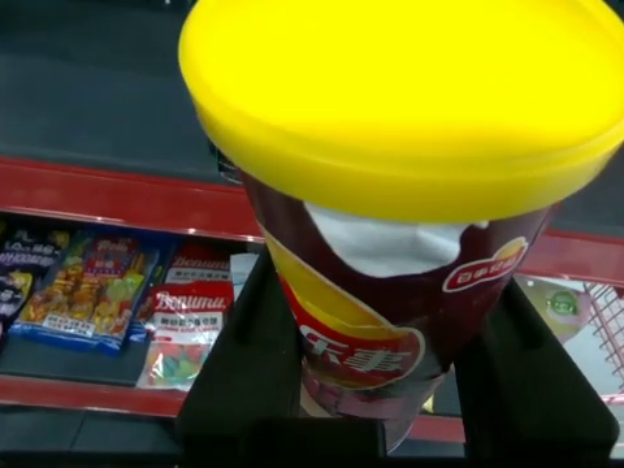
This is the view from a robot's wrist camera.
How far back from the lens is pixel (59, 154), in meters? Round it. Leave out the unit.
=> 0.33
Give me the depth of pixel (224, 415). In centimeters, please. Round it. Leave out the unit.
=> 7
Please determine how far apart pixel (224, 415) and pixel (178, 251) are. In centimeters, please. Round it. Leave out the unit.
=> 76
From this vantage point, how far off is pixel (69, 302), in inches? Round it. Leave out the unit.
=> 27
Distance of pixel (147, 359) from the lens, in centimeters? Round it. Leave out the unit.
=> 65
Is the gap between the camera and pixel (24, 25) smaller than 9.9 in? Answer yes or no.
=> No.
